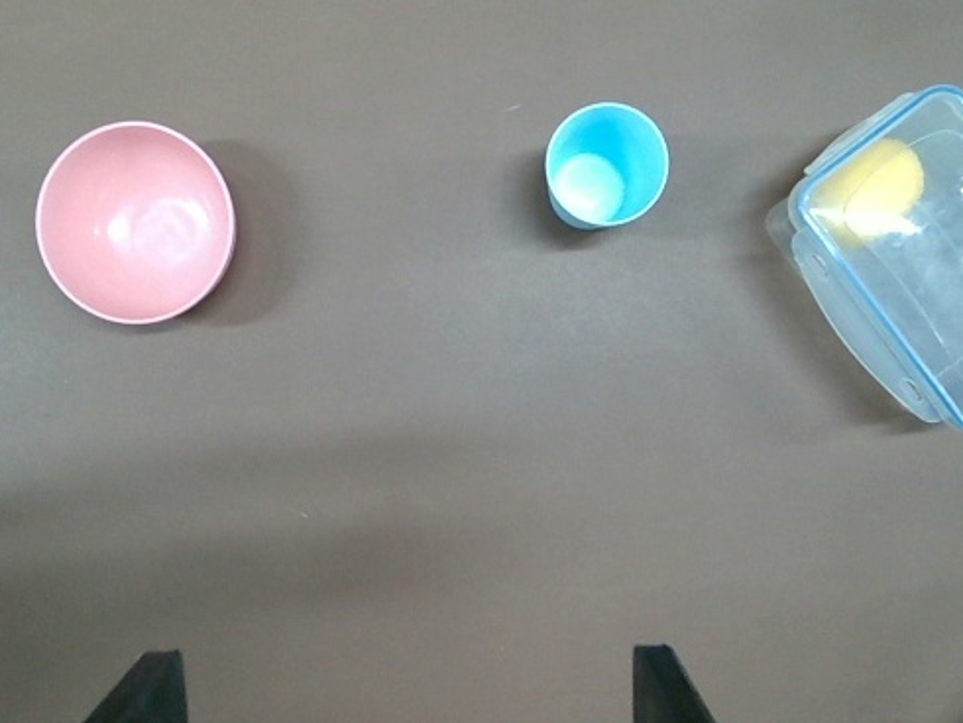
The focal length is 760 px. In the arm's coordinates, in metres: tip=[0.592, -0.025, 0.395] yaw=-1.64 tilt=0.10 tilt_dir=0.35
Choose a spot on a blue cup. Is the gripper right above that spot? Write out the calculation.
Blue cup: pixel (608, 152)
Spot straight below the gripper: (464, 445)
Error right in the picture ≈ 0.104 m
Error up in the picture ≈ 0.209 m
Picture right, in the arm's axes = (cos(yaw), sin(yaw)) = (cos(-1.64), sin(-1.64)) = (-0.069, -0.998)
Picture up, in the arm's axes = (-sin(yaw), cos(yaw)) = (0.998, -0.069)
Move = error right * picture right + error up * picture up = 0.104 * (-0.069, -0.998) + 0.209 * (0.998, -0.069) = (0.201, -0.118) m
New position = tip + move = (0.592, -0.025) + (0.201, -0.118) = (0.793, -0.143) m
Distance to move = sqrt(0.201^2 + (-0.118)^2) = 0.233 m
Lined up (within 0.02 m)? 0.233 >= 0.02, so no
